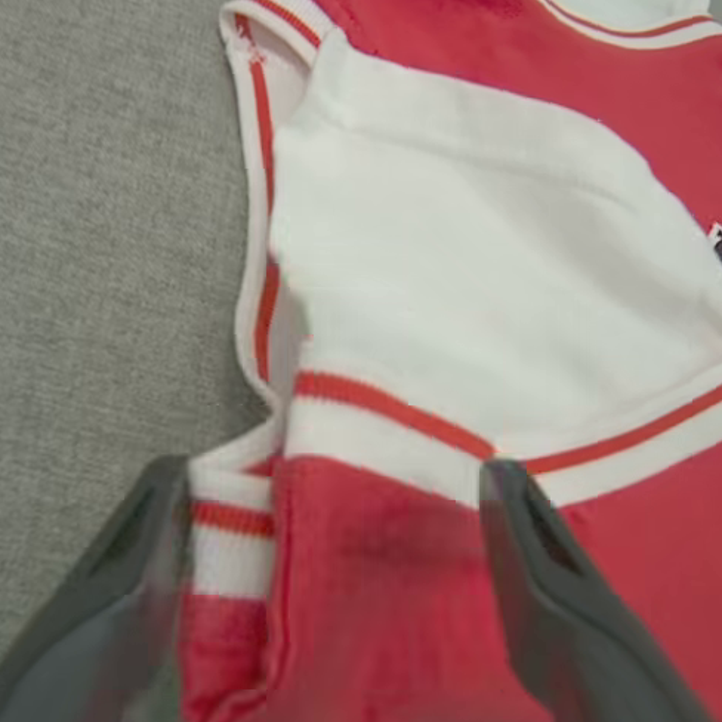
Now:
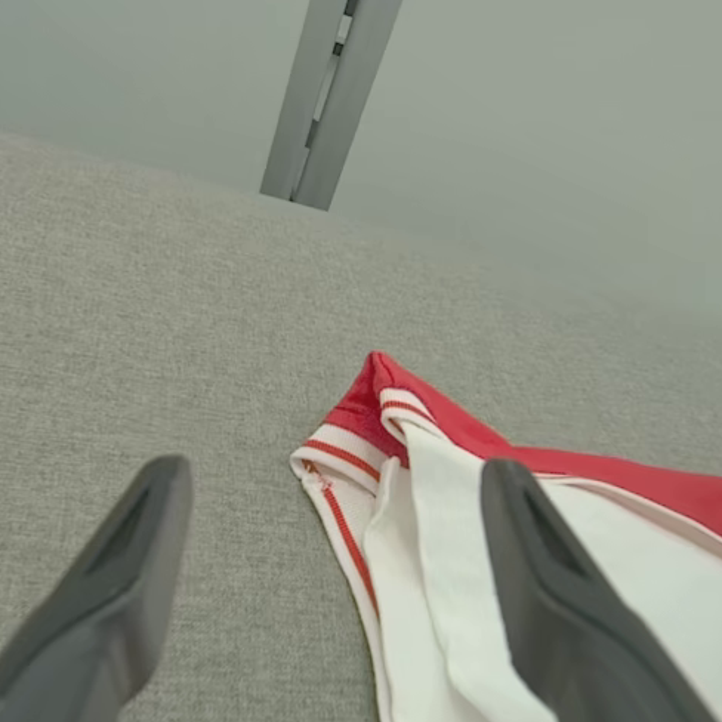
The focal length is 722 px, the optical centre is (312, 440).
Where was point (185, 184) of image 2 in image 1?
out of view
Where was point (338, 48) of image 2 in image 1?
out of view
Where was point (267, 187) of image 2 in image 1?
out of view
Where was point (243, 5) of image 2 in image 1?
out of view
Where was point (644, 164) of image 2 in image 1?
out of view
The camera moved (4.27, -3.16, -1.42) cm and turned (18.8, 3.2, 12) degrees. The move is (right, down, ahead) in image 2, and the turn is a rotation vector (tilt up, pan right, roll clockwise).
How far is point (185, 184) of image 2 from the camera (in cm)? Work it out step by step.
In image 1: out of view, so can't triangulate
Depth ≈ 39.9 cm
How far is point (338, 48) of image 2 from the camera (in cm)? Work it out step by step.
In image 1: out of view, so can't triangulate
Depth ≈ 65.9 cm
